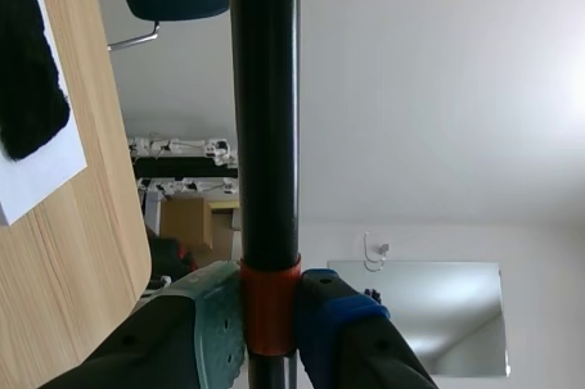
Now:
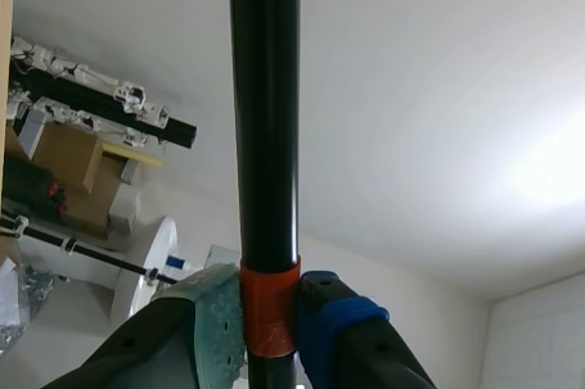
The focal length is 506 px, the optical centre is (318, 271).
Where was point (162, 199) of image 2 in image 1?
hidden
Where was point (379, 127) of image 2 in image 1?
[439, 93]
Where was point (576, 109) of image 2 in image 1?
out of view
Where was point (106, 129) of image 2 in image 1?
[207, 186]
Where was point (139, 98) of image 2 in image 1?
[225, 148]
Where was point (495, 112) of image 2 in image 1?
[545, 32]
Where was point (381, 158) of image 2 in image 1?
[452, 122]
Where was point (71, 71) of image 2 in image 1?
[166, 147]
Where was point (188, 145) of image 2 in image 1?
hidden
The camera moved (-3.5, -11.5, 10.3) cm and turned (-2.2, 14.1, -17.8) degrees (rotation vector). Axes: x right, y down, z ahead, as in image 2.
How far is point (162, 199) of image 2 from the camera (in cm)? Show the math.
Same point in image 1: hidden, so can't triangulate
Depth ~ 253.2 cm
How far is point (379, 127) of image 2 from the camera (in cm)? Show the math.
Same point in image 1: (439, 93)
Lens distortion: small
With the camera's turn undone = (439, 93) rotated by (2.2, -14.1, 17.8) degrees = (365, 104)
Shift in y = 104 - 127 = -23 px
Pixels from centre = 104 - 271 = -167 px
Depth = (focal length * move down - pixels from centre * move ahead) / shift = (506 * (-11.5) - (-167) * 10.3) / (-23) = (-5819 - (-1720.1)) / (-23) = -4098.9 / (-23) = 178.2 cm
